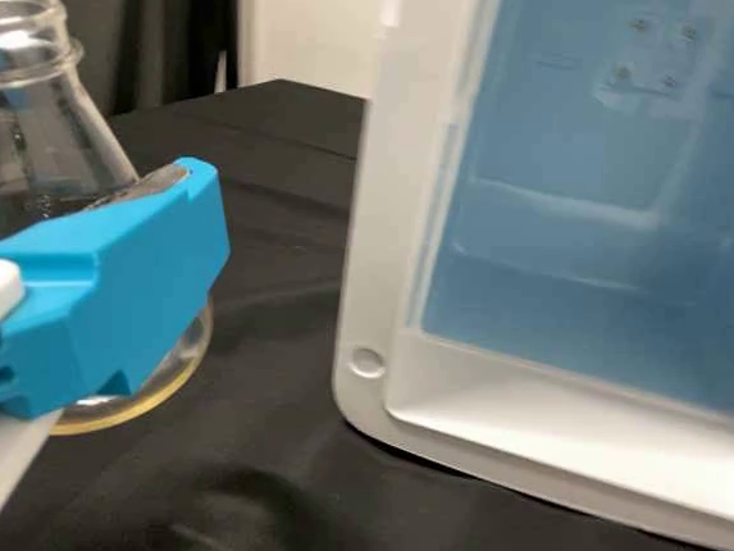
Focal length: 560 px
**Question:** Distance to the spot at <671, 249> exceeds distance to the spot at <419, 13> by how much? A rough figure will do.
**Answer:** About 21 cm.

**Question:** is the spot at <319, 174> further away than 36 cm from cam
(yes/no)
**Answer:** Yes.

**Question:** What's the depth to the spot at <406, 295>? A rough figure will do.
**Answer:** Looks like 27 cm.

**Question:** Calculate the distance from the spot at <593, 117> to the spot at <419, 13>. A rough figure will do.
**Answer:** The distance is about 23 cm.

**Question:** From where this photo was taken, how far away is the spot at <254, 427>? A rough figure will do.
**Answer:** Maybe 31 cm.

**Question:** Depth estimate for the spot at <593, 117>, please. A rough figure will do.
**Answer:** Approximately 39 cm.

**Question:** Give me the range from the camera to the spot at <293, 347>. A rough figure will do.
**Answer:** Roughly 38 cm.

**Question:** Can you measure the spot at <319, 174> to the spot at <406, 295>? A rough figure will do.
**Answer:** Around 42 cm.

